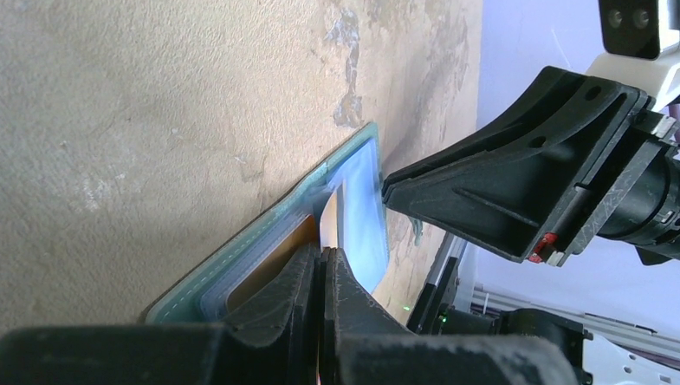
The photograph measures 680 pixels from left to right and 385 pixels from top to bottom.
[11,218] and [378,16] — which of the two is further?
[378,16]

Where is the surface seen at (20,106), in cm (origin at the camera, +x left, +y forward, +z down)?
(6.3, 7.3, -1.7)

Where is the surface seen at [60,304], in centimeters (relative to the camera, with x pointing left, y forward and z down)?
(6.4, 8.5, 2.6)

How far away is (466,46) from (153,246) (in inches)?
15.67

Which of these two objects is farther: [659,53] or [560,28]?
[560,28]

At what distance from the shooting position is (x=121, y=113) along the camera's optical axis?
0.091 meters

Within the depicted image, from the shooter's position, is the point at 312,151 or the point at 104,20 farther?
the point at 312,151

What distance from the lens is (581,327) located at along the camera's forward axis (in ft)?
1.239

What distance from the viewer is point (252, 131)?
0.436 feet

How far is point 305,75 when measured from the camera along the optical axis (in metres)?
0.155

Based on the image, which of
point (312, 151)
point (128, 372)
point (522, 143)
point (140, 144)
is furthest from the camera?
point (522, 143)

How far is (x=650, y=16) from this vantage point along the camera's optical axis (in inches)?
7.02

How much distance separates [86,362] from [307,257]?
93mm

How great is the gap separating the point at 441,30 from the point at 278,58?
0.736 ft

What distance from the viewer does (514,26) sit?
471mm

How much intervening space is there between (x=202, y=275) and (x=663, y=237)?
0.253 m

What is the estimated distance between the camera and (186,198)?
0.112 metres

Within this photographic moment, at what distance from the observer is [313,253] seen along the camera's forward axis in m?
0.127

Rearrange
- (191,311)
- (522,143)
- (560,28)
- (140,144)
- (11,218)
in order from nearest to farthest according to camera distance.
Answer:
(11,218)
(140,144)
(191,311)
(522,143)
(560,28)

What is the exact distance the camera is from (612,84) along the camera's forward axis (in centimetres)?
17.3

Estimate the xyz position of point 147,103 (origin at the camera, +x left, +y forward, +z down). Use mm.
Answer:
(50, 97, -23)

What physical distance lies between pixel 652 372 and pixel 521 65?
371 millimetres

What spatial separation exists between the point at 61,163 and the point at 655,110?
0.240 meters
